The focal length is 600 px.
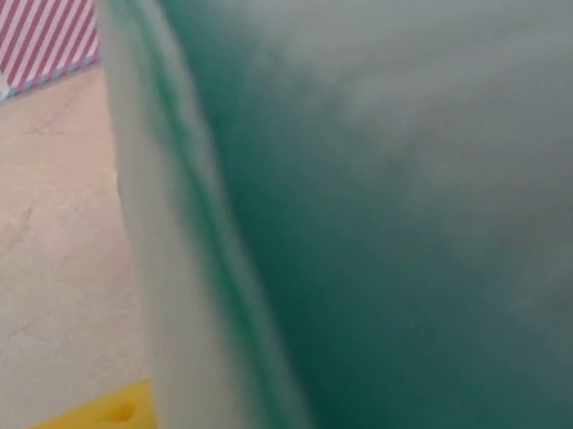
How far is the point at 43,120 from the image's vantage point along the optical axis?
0.389 metres

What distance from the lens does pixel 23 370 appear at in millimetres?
266

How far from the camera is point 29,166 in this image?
361mm

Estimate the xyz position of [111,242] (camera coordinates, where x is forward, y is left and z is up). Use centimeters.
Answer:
(31.0, 9.2, -1.5)

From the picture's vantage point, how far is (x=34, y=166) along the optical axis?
36.0 cm

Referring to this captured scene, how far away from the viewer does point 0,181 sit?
1.160ft

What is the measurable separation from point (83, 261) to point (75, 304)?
0.087ft

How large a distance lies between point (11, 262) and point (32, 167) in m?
0.074

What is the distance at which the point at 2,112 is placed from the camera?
0.402 metres

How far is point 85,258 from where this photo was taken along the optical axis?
0.306 m

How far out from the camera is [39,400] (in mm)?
255

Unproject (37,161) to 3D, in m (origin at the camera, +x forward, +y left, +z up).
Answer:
(0.362, 0.155, 0.033)

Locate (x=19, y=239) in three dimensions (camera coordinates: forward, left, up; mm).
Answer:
(320, 147, -14)

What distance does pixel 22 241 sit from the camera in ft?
1.046
